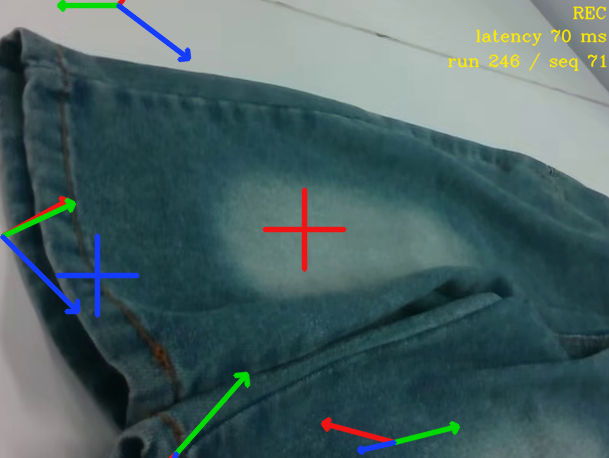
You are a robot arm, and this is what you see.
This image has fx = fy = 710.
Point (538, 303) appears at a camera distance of 0.407 m.
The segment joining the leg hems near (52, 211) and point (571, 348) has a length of 0.270 m.
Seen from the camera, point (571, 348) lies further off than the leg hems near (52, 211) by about 0.124 m.
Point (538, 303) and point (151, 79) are 0.243 m apart.
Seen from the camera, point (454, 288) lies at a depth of 0.319 m.
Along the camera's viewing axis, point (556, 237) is 0.444 m out.
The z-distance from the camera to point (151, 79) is 0.341 m.
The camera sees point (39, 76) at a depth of 0.295 m.
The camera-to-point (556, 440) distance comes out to 0.321 m.
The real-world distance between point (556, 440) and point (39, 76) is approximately 0.272 m.
